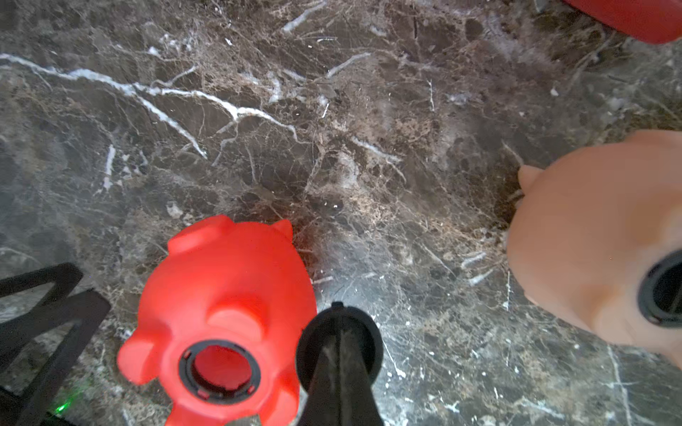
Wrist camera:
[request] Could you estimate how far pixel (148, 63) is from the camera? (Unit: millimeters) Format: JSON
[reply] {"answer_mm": 217}
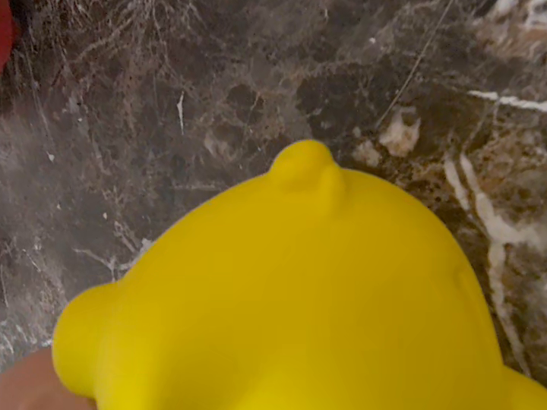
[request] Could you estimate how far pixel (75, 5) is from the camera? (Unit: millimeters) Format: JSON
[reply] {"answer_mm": 266}
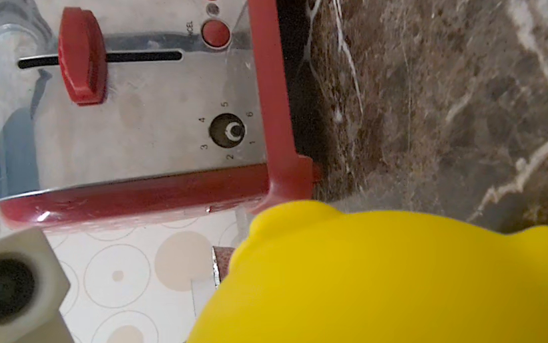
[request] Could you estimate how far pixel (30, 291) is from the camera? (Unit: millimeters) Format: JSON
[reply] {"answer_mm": 188}
